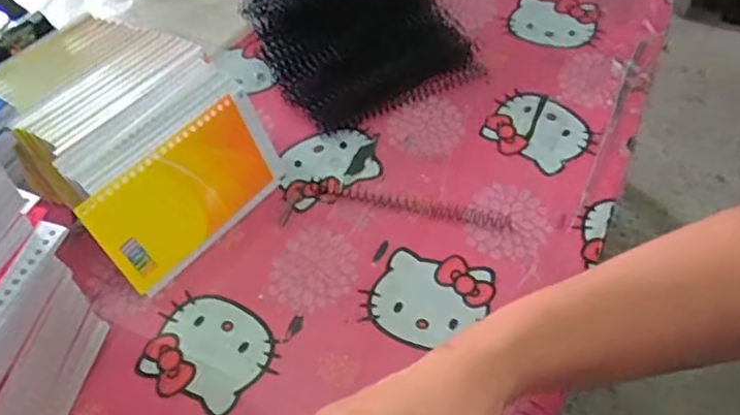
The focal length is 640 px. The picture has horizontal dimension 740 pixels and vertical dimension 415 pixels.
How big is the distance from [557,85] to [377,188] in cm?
19.2

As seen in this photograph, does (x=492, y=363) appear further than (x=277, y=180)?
No

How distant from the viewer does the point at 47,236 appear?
33.6 centimetres

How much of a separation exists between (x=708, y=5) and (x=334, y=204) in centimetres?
189.5

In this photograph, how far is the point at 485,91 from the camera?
1.806ft

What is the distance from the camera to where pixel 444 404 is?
259 millimetres

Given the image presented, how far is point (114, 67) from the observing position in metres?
0.485

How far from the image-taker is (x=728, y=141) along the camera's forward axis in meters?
1.586

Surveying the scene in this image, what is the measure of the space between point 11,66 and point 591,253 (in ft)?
1.467

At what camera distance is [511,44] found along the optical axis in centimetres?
58.0

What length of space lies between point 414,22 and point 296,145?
0.492 feet

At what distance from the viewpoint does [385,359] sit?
406 millimetres

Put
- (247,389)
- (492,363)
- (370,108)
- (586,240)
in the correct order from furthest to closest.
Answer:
1. (370,108)
2. (586,240)
3. (247,389)
4. (492,363)

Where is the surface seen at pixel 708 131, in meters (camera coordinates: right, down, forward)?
(0.845, -0.189, 1.610)

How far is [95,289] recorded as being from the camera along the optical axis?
1.493ft

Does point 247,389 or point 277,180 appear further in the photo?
point 277,180

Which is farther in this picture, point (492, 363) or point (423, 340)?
point (423, 340)

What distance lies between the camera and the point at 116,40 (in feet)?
1.655

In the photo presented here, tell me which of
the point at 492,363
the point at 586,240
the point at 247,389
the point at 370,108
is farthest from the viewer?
the point at 370,108

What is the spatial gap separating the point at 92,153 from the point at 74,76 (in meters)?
0.086

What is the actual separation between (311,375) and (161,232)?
0.469ft

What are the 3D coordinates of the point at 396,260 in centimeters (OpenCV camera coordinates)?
(1.9, 3.8, 45.3)

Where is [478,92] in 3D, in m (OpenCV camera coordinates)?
(0.093, -0.099, 0.551)
